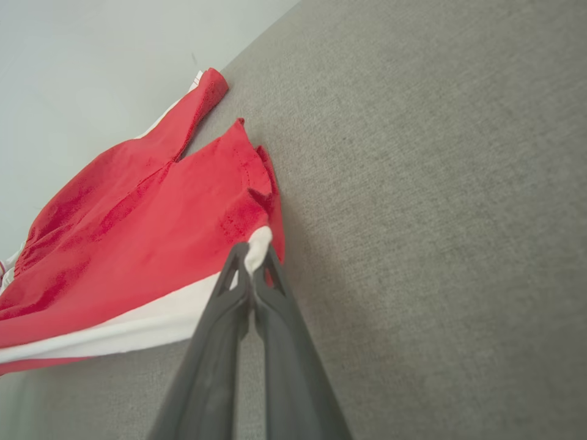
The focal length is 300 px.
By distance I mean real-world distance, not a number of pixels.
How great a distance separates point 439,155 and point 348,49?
0.12 meters

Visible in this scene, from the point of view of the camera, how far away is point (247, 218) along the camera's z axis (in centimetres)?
16.6

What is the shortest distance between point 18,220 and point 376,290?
38.72 inches

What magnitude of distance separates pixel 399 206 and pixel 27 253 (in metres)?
0.39

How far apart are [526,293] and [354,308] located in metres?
0.06

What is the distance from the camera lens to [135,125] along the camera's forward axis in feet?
1.92

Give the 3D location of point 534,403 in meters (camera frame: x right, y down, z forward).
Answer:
(0.068, 0.052, 0.083)

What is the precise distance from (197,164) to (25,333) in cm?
16.9

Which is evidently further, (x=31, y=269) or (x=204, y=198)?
(x=31, y=269)

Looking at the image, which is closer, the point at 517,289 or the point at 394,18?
the point at 517,289

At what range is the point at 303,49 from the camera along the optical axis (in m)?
0.24

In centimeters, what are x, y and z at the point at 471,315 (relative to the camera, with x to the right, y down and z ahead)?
(5.8, 3.1, 10.0)

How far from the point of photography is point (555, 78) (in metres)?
0.12

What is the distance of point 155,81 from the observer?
531 mm

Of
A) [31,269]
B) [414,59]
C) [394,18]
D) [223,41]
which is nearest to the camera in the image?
[414,59]

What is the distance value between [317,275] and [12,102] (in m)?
0.71

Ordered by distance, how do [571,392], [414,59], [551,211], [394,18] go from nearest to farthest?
[571,392] < [551,211] < [414,59] < [394,18]

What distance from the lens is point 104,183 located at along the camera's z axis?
31.2 cm

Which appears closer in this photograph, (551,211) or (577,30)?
(551,211)

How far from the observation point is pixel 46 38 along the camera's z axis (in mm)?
455

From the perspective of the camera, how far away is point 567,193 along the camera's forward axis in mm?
101

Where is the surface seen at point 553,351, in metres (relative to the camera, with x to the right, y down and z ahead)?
(0.074, 0.038, 0.086)

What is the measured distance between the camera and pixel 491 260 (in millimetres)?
104
